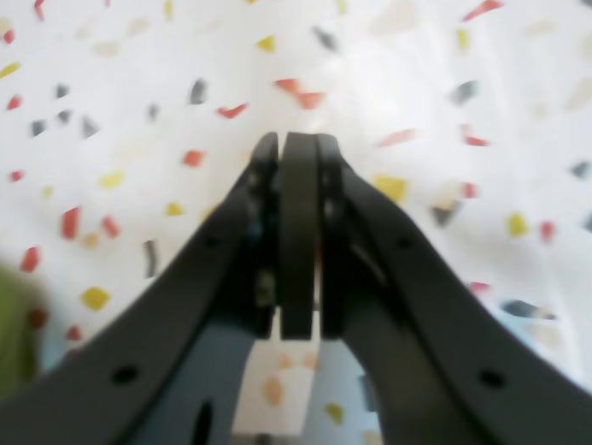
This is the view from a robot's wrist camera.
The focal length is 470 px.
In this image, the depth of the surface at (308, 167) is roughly 3.9 inches.
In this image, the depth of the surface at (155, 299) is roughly 2.8 inches.
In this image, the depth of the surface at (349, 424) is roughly 6.8 inches.
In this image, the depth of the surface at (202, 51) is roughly 7.1 inches.
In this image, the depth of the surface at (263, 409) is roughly 7.1 inches.
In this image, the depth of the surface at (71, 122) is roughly 7.7 inches.
